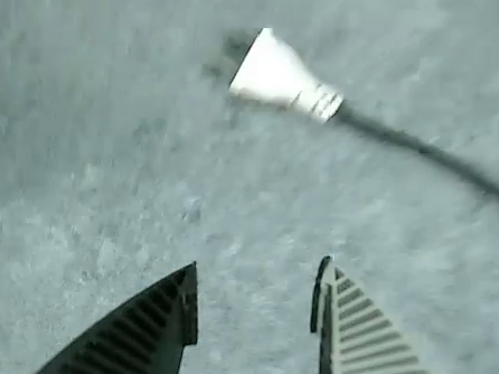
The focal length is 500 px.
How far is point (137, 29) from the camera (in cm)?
18.9
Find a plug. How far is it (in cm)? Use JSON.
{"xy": [271, 75], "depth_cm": 17.8}
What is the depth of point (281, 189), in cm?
19.7
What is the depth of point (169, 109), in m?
0.194
